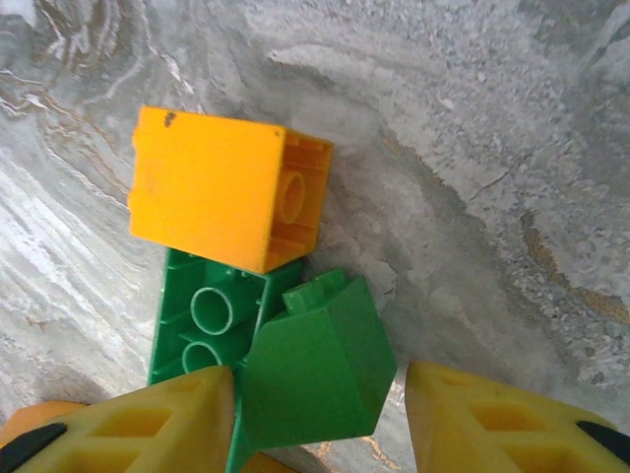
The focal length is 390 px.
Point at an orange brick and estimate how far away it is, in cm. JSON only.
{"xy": [221, 188], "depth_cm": 8.4}
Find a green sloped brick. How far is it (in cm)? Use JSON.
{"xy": [315, 370], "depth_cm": 8.1}
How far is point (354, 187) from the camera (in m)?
0.106
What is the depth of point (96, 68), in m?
0.133
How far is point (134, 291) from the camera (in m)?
0.140
